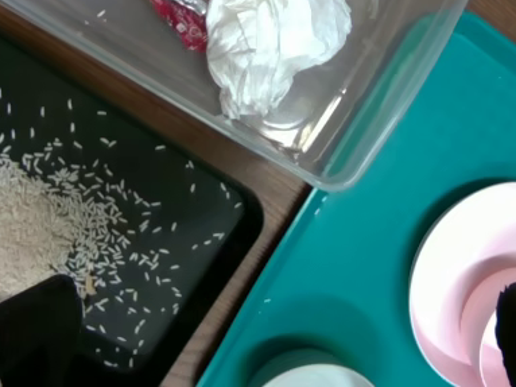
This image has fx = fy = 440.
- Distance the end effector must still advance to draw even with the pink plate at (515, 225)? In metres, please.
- About 0.244 m.
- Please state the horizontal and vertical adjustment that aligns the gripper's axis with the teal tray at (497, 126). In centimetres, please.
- 18.2 cm to the right, 8.1 cm down.
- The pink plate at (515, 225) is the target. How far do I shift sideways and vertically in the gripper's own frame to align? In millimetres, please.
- 198 mm to the right, 160 mm down.
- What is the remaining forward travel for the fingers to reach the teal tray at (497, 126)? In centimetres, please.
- About 28.3 cm.
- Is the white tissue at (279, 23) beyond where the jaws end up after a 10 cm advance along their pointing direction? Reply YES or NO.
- YES.
